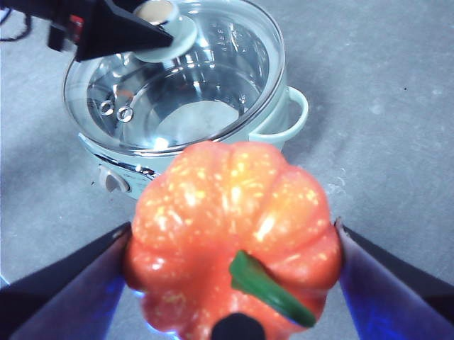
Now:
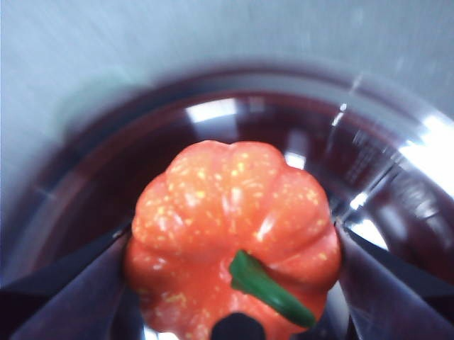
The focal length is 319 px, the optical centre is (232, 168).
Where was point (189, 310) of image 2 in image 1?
moved
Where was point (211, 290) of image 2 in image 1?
moved
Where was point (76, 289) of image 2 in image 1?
on the gripper
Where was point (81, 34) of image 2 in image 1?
[63, 55]
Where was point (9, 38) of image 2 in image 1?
[14, 69]
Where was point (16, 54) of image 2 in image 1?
[22, 76]
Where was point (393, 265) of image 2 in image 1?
on the gripper
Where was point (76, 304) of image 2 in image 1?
on the gripper
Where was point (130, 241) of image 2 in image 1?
on the gripper
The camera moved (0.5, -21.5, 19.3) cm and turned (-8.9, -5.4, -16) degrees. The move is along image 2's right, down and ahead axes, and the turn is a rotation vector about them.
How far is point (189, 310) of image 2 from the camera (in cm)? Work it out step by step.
Match in image 1: it moved, so can't triangulate
Depth ≈ 10.7 cm
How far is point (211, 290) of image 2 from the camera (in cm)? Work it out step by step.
Match in image 1: it moved, so can't triangulate
Depth ≈ 10.8 cm
